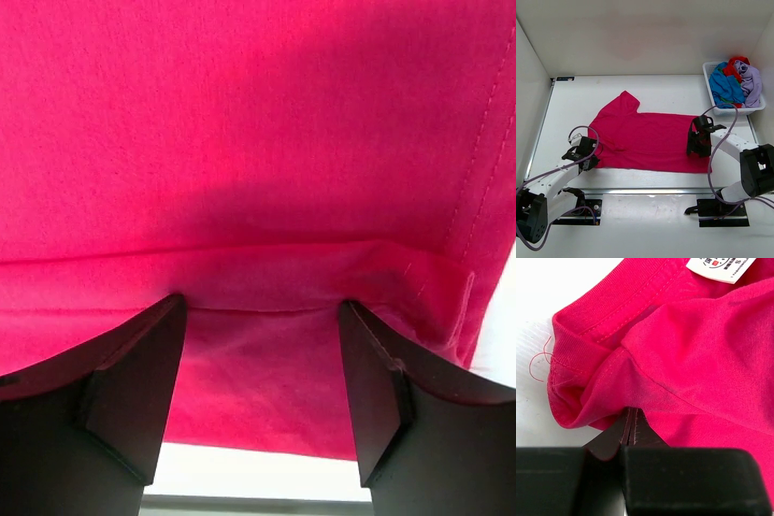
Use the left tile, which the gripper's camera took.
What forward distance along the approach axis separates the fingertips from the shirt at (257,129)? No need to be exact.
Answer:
About 2 cm along the axis.
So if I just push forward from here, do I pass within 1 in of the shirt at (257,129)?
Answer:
no
